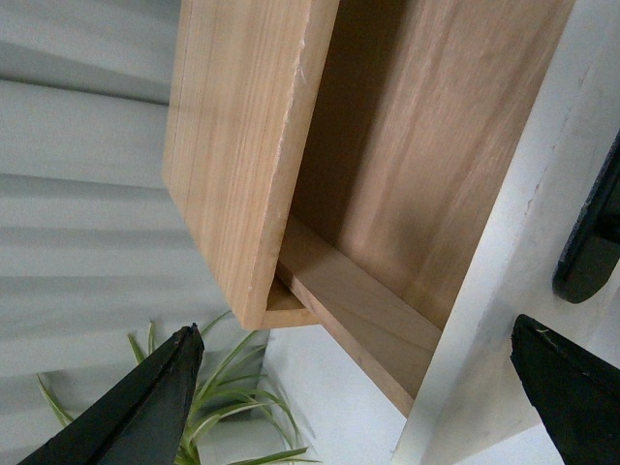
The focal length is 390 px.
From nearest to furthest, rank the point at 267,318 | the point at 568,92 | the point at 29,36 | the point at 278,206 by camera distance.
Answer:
the point at 568,92, the point at 278,206, the point at 267,318, the point at 29,36

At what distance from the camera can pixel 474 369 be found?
95mm

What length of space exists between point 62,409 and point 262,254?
485 mm

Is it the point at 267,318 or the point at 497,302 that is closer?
the point at 497,302

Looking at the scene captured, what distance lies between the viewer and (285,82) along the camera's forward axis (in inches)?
6.11

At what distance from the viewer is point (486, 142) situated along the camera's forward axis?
0.171 meters

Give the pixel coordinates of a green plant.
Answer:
(233, 408)

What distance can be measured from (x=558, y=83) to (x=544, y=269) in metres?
0.043

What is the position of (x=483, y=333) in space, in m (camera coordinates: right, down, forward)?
(0.041, 0.023, 0.091)

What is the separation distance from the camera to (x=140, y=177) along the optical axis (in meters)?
0.423

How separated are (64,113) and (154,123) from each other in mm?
82

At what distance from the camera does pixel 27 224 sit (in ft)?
1.298

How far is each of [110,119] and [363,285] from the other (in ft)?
1.057

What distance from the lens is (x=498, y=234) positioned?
84 millimetres

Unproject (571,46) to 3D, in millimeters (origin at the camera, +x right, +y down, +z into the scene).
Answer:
(49, -36, 72)

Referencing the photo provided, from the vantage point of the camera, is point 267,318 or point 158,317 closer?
point 267,318

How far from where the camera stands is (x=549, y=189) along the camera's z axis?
0.079 m

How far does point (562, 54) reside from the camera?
2.88 inches
